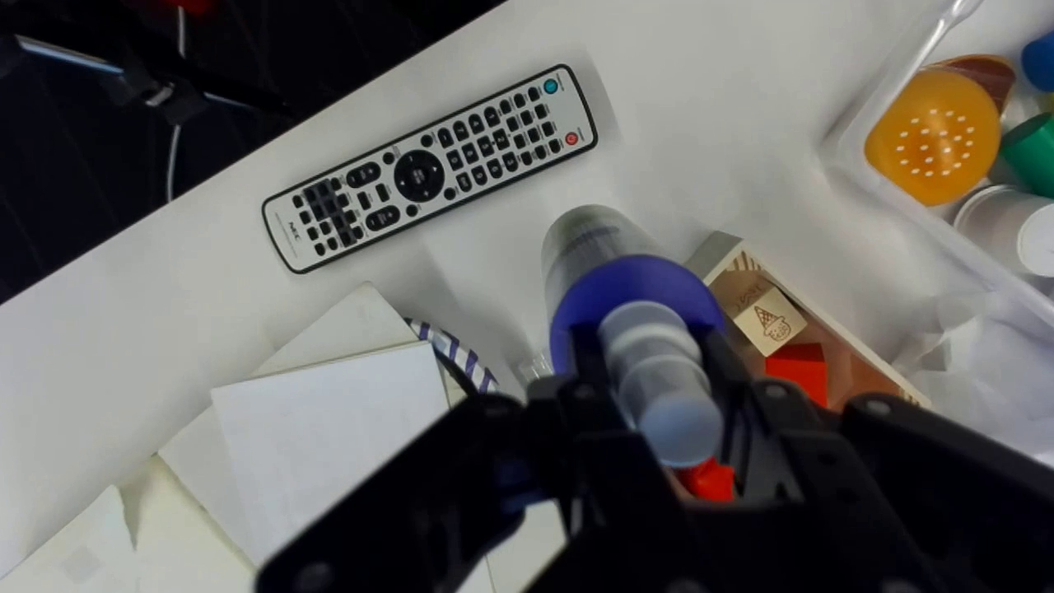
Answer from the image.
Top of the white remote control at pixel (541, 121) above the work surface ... 0.8 inches.
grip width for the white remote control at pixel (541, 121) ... 1.9 inches.
